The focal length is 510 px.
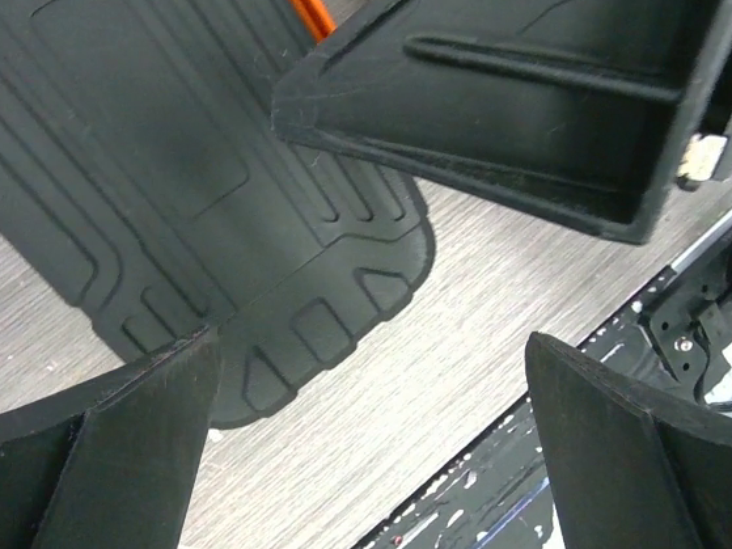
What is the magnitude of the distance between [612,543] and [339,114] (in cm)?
9.9

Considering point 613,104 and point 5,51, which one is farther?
point 5,51

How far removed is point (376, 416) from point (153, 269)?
0.17m

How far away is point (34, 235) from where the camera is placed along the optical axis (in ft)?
0.58

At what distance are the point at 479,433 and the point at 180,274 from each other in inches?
8.67

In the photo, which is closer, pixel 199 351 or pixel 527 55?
pixel 527 55

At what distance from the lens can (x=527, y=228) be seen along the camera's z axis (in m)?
0.31

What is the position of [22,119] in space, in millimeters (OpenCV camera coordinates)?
(-112, -50, 169)

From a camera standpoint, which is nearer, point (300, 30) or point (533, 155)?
point (533, 155)

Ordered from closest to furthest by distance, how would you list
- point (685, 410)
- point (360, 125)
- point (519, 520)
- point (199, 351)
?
point (685, 410), point (360, 125), point (199, 351), point (519, 520)

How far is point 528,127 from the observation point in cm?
9.7

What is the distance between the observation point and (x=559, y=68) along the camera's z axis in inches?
3.46

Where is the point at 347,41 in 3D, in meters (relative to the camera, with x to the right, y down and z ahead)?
(-0.004, -0.046, 0.101)

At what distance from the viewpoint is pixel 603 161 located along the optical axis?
0.309 ft

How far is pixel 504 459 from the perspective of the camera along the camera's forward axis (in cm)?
33.5

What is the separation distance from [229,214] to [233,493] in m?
0.17

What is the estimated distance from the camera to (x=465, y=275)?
0.992ft

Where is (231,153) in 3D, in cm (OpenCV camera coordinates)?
(-4.9, -4.4, 19.0)

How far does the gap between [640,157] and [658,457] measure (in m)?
0.05

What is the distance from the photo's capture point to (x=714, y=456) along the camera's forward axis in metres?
0.06

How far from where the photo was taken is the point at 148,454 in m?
0.10

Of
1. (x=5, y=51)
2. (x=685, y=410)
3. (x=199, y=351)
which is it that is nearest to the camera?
(x=685, y=410)

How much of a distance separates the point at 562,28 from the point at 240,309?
0.492 feet
